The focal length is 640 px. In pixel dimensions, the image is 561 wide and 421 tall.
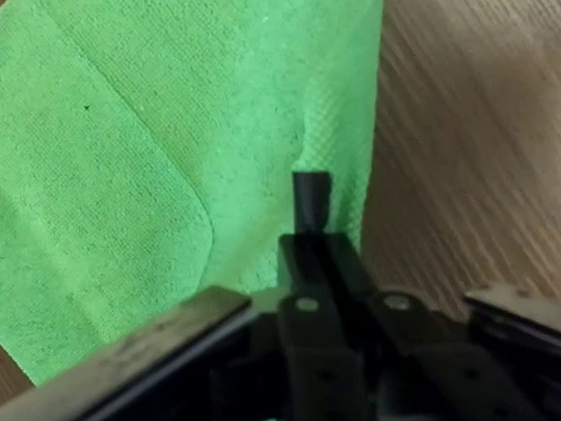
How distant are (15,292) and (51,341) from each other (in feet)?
0.109

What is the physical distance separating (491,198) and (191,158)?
143 millimetres

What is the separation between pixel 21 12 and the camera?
0.306 m

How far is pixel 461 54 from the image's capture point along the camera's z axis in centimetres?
30.1

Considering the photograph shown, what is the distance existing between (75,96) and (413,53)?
0.164m

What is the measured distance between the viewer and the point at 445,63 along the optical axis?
0.302 m

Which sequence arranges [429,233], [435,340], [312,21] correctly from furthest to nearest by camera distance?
[429,233]
[312,21]
[435,340]

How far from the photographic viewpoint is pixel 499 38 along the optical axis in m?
0.297

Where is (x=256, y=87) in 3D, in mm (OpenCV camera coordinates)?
(-12, -59, 304)

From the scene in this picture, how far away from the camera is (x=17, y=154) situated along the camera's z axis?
318mm

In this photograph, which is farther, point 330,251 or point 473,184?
point 473,184

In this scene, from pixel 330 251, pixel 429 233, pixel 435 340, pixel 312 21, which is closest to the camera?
pixel 435 340

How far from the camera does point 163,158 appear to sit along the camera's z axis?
0.310m

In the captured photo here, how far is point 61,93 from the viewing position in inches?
12.20

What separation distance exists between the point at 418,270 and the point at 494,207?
0.046 meters

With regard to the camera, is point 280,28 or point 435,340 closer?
point 435,340

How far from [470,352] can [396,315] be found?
21 mm

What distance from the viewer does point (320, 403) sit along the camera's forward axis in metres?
0.090

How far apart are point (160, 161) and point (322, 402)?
0.770 feet

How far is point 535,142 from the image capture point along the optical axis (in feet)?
0.997

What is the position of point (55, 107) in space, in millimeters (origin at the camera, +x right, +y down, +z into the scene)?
(-114, -52, 311)

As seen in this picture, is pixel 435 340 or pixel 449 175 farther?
pixel 449 175

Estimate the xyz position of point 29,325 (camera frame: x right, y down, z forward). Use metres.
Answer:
(-0.137, 0.063, 0.334)
